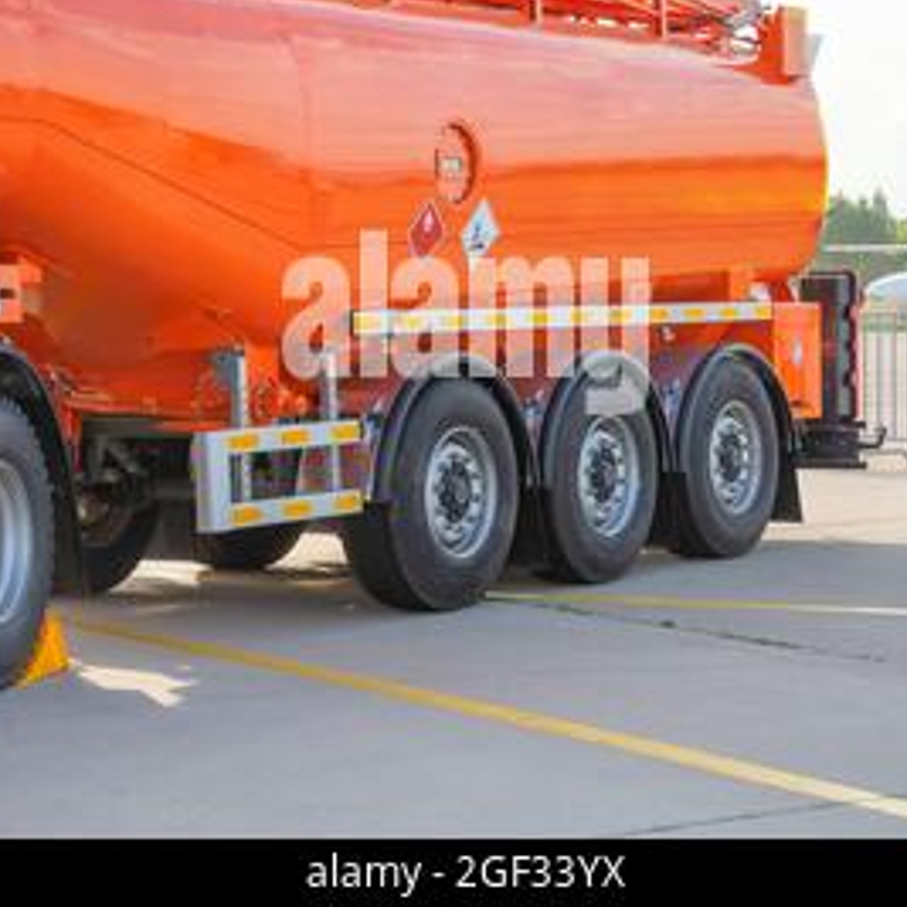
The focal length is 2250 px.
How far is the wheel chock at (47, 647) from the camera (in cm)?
911.7
